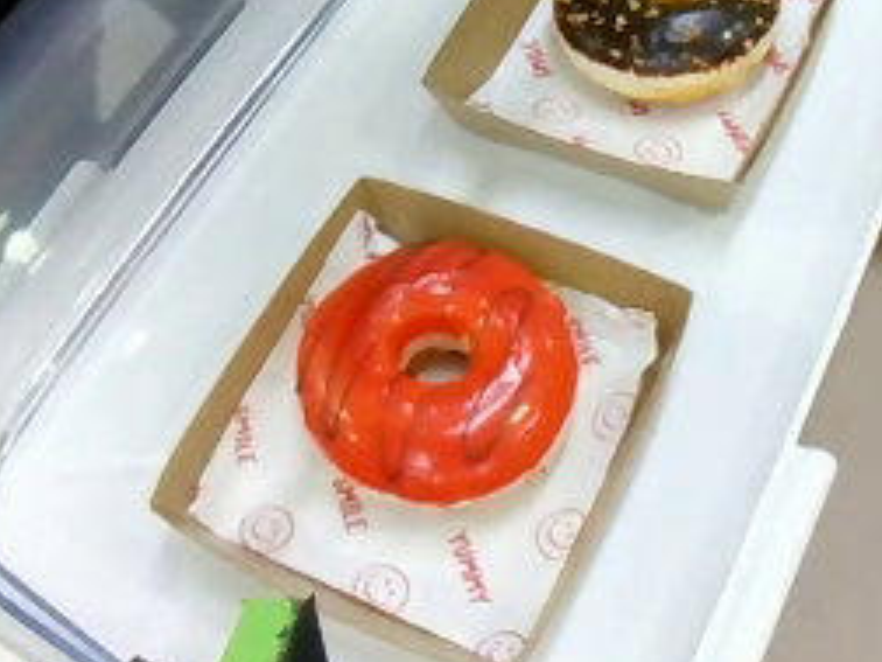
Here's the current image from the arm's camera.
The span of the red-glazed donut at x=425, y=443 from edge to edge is 4 inches.
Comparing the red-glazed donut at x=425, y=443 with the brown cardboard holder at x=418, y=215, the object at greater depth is the brown cardboard holder.
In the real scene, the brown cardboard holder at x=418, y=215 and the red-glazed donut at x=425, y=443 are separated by 4 inches, point to point.
